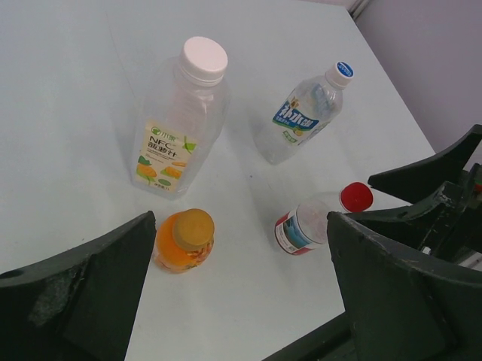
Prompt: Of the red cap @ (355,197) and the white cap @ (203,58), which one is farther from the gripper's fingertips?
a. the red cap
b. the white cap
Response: a.

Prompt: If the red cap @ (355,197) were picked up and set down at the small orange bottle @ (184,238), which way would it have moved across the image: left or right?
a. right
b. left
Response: b.

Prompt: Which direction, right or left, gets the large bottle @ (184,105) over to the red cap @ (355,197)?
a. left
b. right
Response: b.

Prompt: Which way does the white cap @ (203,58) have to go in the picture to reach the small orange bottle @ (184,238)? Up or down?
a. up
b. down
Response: b.

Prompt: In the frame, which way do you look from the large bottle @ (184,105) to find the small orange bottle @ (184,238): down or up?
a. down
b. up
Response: a.

